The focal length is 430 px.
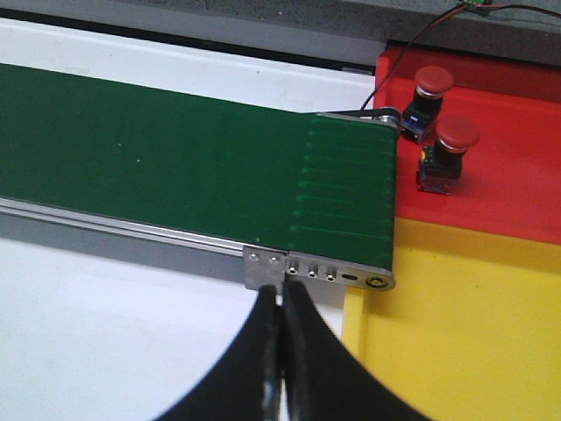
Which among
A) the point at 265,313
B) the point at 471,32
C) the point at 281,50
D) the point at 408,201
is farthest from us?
the point at 281,50

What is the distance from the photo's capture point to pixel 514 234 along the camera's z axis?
379mm

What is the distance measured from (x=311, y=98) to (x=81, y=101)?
0.839 feet

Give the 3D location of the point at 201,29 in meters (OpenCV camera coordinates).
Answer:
(-0.099, -0.221, 0.561)

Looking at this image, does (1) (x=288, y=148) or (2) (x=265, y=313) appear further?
(1) (x=288, y=148)

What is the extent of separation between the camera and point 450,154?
15.59 inches

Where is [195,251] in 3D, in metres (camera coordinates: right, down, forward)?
(-0.076, 0.047, 0.397)

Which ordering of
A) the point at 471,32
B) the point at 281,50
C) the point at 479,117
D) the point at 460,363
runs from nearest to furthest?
the point at 460,363 → the point at 471,32 → the point at 479,117 → the point at 281,50

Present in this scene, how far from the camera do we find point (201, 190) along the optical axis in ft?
1.142

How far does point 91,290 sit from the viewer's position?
0.370 meters

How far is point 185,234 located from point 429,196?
25.2cm

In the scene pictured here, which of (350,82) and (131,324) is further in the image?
(350,82)

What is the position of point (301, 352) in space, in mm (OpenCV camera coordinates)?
(5, 28, 80)

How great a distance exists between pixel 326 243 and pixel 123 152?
0.189m

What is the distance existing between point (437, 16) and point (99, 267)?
428mm

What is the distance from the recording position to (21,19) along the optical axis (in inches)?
23.61

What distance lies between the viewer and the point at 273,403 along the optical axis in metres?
0.065

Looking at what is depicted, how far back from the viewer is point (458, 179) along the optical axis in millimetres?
416

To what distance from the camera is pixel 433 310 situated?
36.7 cm

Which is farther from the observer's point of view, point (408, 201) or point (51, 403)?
point (408, 201)

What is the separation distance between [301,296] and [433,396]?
0.279m

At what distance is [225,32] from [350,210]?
1.095 ft

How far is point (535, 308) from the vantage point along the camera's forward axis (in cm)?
37.2
